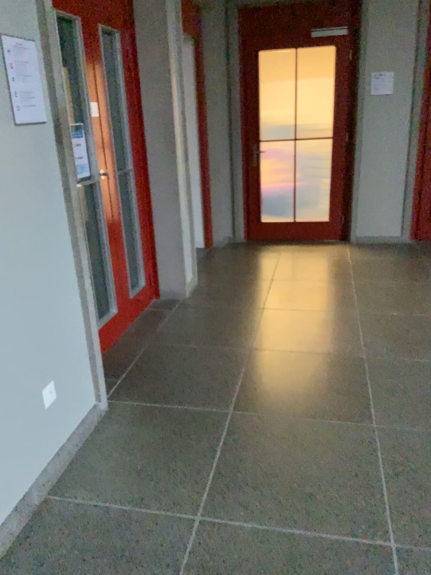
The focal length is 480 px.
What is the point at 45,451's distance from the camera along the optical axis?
1.98 metres

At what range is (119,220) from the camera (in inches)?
131

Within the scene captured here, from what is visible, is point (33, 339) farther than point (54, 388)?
No

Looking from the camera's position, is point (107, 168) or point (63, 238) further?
point (107, 168)

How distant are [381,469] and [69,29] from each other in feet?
8.66

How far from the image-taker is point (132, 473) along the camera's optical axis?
2012 millimetres

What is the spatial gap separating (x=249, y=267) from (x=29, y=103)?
308 cm

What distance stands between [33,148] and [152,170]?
179cm

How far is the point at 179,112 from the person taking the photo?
3.65m

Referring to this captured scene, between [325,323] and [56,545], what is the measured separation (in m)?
2.21

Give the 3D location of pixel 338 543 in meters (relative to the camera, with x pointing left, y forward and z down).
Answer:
(-0.43, 1.65, 0.90)

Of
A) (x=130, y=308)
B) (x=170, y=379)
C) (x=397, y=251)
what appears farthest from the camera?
(x=397, y=251)

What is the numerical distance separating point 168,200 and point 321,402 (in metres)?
1.99

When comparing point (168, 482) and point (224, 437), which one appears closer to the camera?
point (168, 482)

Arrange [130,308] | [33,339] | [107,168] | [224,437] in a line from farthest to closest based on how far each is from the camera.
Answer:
[130,308]
[107,168]
[224,437]
[33,339]

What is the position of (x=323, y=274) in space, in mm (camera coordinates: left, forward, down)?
(-983, 4340, -65)

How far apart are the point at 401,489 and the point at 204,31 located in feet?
15.3

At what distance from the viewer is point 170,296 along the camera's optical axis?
393 centimetres

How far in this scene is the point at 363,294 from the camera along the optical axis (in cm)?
383

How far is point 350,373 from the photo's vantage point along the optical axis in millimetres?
2703

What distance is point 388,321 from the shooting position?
332 cm

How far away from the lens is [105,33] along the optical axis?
2969 millimetres

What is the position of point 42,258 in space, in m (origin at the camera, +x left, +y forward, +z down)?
(0.69, 1.92, -0.09)
